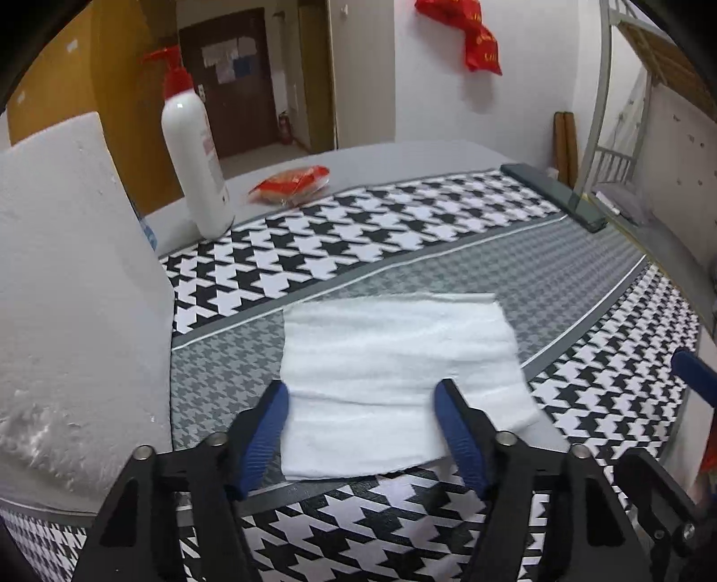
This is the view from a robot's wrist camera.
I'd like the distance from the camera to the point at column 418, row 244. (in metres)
0.209 metres
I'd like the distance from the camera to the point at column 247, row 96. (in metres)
2.357 metres
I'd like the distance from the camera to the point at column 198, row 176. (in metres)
0.185 metres
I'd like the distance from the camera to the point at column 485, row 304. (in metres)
0.135 metres
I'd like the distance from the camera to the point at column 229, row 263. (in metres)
0.206 metres
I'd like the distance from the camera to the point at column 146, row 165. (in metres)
1.021 metres
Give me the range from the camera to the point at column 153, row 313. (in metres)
0.139 metres
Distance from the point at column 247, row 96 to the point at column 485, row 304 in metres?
3.711 metres
